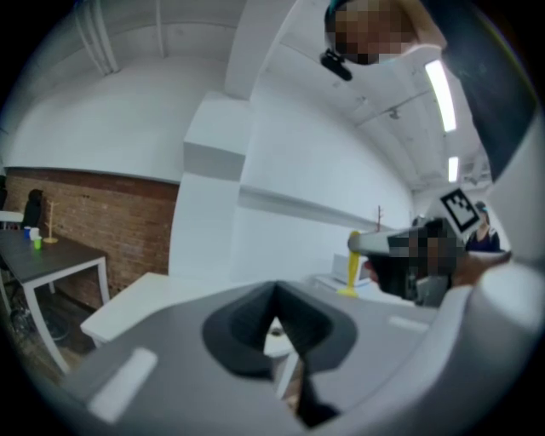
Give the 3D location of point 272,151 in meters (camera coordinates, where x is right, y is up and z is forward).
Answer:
(-0.022, 0.564, 1.019)

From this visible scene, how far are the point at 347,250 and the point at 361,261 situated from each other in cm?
68.3

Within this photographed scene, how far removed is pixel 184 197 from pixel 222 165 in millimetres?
324

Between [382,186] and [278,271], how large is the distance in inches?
90.03

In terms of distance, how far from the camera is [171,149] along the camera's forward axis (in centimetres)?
72.4

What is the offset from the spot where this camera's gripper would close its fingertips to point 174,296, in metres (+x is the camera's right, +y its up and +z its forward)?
(-0.483, -0.322, 0.349)

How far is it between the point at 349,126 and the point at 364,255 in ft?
7.669

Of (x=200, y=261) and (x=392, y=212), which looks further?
(x=392, y=212)

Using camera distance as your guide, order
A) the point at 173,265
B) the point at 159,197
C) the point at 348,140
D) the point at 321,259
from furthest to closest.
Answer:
the point at 348,140, the point at 321,259, the point at 159,197, the point at 173,265

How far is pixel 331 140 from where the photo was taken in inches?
53.73

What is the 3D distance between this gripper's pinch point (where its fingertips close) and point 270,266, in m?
1.060

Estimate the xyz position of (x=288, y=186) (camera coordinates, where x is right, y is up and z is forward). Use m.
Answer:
(0.114, 0.264, 1.056)

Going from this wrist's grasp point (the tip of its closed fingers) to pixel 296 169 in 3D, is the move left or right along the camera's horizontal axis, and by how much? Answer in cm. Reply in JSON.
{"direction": "right", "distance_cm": 19.0}

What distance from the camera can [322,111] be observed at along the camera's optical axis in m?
1.372

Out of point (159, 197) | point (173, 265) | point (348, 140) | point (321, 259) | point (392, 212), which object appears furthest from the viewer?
point (392, 212)

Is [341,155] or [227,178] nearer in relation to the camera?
[227,178]

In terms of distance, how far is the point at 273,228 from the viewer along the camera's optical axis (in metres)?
1.135

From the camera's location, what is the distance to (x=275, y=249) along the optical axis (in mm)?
1129

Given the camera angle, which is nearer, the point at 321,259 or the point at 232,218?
the point at 232,218

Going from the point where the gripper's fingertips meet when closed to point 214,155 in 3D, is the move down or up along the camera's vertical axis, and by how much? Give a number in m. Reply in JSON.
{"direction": "up", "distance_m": 0.434}

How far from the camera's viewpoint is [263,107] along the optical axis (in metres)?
1.021

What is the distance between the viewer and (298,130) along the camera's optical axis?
1162 millimetres

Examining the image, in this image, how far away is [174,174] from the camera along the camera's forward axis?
736mm

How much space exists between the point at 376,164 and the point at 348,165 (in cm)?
100.6

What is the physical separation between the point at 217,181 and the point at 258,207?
15.87 inches

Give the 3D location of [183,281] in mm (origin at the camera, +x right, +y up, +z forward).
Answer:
(-546, -384, 630)

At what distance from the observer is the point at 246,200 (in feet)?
3.447
